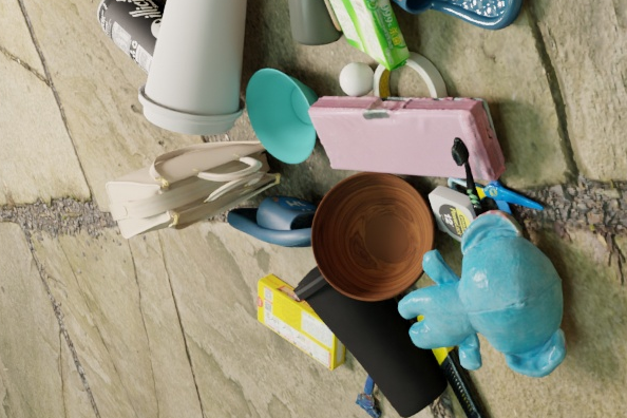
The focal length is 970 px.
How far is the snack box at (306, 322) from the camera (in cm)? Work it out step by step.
Edges: (256, 291), (346, 352)
True size ≈ 15.1 cm
Apparent size = √((346 − 256)² + (352 − 291)²) = 109 px
Depth = focal length × true size / apparent size = 970 × 15.1 / 109 = 134.4 cm
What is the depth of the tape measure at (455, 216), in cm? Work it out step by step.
Edges: (428, 193), (472, 221)
True size ≈ 5.7 cm
Apparent size = √((472 − 428)² + (221 − 193)²) = 52 px
Depth = focal length × true size / apparent size = 970 × 5.7 / 52 = 106.3 cm
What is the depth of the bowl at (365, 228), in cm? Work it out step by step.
Edges: (373, 172), (373, 301)
True size ≈ 15.1 cm
Apparent size = 301 − 172 = 129 px
Depth = focal length × true size / apparent size = 970 × 15.1 / 129 = 113.5 cm
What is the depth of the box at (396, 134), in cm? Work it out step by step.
Edges: (314, 128), (498, 140)
True size ≈ 20.1 cm
Apparent size = √((498 − 314)² + (140 − 128)²) = 184 px
Depth = focal length × true size / apparent size = 970 × 20.1 / 184 = 106.0 cm
